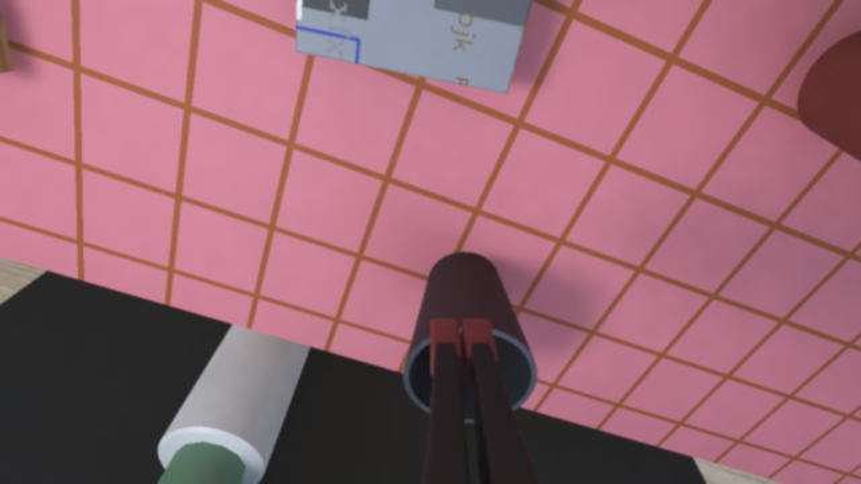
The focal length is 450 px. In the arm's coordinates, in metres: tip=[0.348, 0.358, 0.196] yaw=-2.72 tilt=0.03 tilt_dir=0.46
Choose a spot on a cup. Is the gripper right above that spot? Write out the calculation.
Cup: pixel (462, 297)
Where the gripper would land: (451, 152)
Offset right in the picture ≈ 0.007 m
Offset up in the picture ≈ -0.060 m
Picture right, in the arm's axes = (cos(yaw), sin(yaw)) = (cos(-2.72), sin(-2.72)) = (-0.912, -0.409)
Picture up, in the arm's axes = (-sin(yaw), cos(yaw)) = (0.409, -0.912)
Move = offset right × picture right + offset up × picture up = 0.007 × (-0.912, -0.409) + (-0.060) × (0.409, -0.912) = (-0.031, 0.052) m
Target = tip + move = (0.348, 0.358) + (-0.031, 0.052) = (0.317, 0.410) m
Length of the move = √((-0.031)² + 0.052²) = 0.061 m
Lined up (within 0.02 m)? 0.061 ≥ 0.02, so no
